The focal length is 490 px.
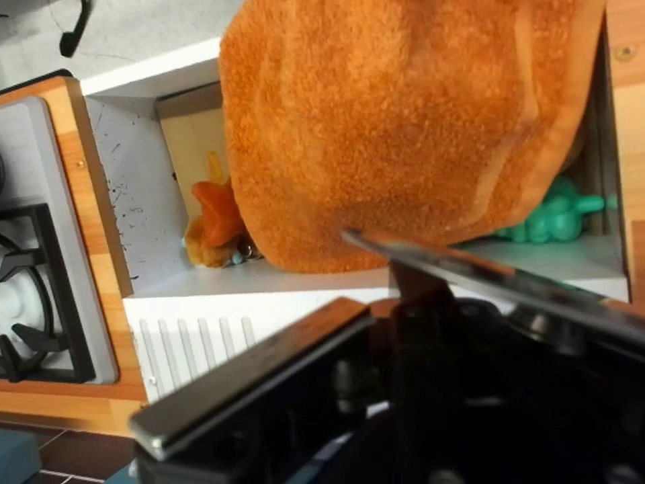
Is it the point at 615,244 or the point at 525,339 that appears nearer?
the point at 525,339

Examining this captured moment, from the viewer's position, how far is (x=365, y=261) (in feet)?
0.992

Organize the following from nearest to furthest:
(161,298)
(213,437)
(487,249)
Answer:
(213,437)
(487,249)
(161,298)

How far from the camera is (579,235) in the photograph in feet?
0.933

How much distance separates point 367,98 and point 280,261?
142 millimetres

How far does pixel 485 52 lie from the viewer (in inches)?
8.55

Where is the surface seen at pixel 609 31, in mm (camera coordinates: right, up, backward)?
(125, 92, -212)

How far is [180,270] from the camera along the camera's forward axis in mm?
431

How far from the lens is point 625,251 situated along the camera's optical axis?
0.747 ft

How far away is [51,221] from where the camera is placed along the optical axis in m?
0.371

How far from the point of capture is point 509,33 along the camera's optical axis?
0.715 feet

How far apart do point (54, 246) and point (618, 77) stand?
0.372 metres

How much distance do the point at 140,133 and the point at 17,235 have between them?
0.400 ft

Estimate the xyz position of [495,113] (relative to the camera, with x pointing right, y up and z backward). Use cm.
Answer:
(7.9, 5.9, -22.3)

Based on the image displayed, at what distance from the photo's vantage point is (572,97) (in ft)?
0.751

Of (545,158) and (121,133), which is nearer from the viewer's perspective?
(545,158)

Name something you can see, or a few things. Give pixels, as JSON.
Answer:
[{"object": "thin blurred slanting band", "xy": [534, 289]}]

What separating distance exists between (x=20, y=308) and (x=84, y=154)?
0.438 feet
